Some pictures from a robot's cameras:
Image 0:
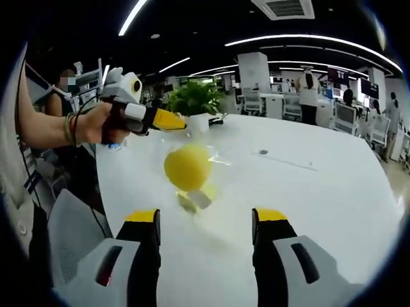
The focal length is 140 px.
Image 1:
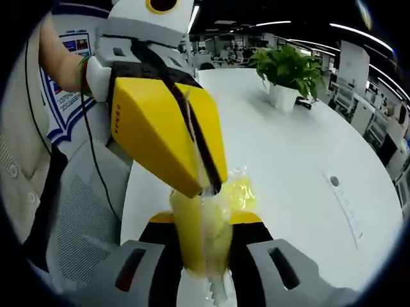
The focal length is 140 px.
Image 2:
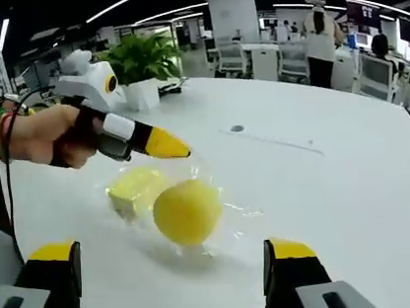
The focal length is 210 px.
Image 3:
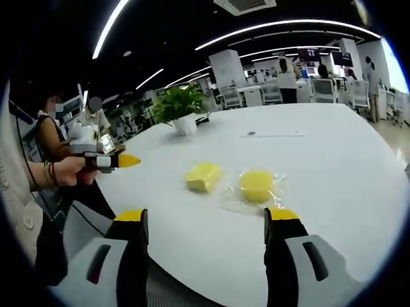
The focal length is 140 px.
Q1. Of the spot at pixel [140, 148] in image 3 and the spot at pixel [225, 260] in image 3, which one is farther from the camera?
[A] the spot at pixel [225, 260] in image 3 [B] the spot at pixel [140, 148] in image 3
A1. B

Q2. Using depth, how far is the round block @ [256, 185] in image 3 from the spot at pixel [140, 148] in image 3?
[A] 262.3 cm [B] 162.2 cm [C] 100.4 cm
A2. C

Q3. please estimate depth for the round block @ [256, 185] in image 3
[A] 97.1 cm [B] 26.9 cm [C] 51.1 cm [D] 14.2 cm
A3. B

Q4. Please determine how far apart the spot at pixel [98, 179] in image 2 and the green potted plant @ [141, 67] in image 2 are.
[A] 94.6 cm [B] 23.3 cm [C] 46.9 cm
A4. C

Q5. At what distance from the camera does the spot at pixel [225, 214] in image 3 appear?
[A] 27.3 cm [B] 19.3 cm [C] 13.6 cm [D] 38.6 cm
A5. A

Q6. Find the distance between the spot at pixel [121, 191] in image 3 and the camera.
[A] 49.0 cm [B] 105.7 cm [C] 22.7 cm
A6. A

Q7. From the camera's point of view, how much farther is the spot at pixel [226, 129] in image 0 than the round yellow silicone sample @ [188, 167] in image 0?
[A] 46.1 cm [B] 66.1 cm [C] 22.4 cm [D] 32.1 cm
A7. B

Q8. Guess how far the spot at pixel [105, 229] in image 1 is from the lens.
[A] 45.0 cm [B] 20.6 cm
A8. B

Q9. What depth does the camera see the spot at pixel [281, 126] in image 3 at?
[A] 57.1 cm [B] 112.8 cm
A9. A

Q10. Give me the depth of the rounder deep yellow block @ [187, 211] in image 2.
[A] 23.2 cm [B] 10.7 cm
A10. A

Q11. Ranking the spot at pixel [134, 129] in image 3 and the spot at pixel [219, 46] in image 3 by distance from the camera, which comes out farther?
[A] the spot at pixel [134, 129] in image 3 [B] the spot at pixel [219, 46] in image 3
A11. A

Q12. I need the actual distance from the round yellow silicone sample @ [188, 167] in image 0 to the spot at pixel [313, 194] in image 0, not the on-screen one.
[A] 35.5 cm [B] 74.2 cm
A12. A

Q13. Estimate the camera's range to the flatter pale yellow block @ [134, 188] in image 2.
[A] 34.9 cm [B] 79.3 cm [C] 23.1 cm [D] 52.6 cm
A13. A

